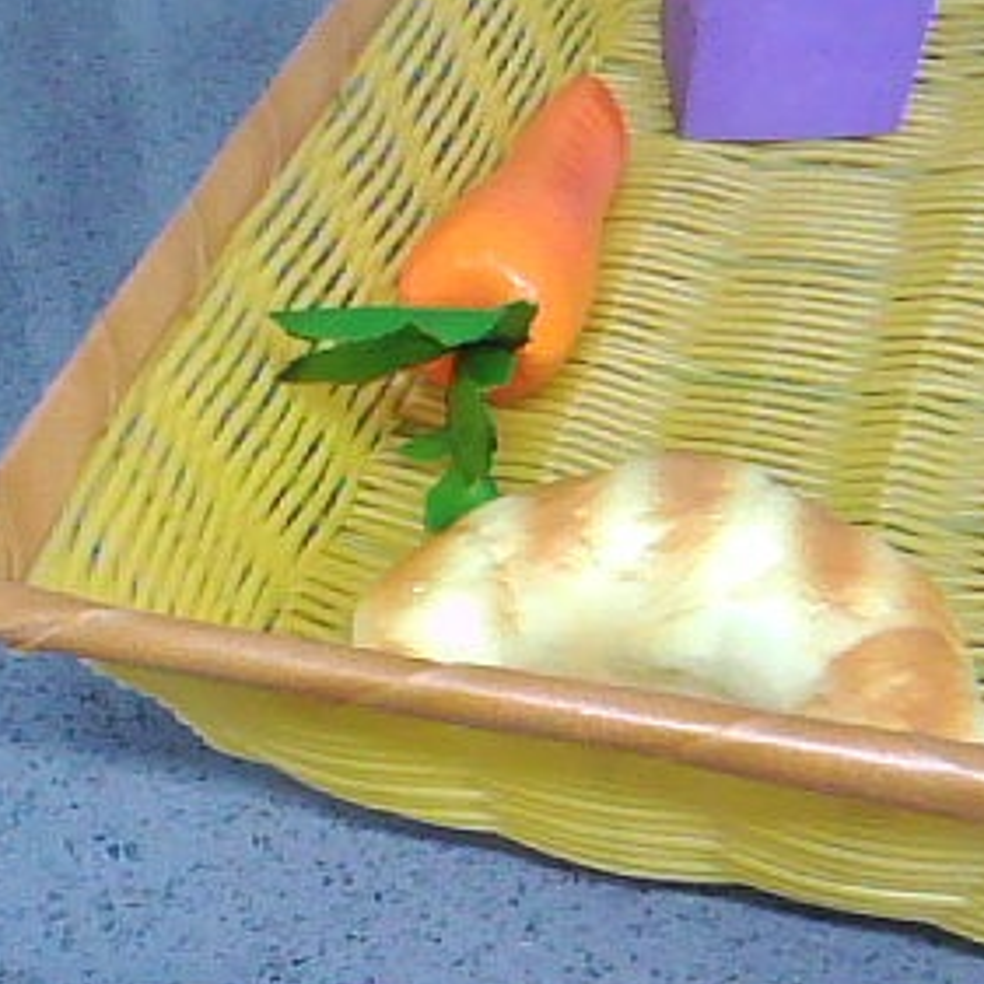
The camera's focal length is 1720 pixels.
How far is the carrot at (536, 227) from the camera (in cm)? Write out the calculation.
Actual size: about 3.6 cm
Edges: (483, 179), (594, 281)
Apparent size = sqrt((594 - 483)^2 + (281 - 179)^2) = 151 px
Distance = focal length * actual size / apparent size = 1720 * 3.6 / 151 = 41.0 cm
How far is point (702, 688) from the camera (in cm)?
29.5
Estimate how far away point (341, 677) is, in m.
0.25
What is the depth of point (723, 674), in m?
0.29
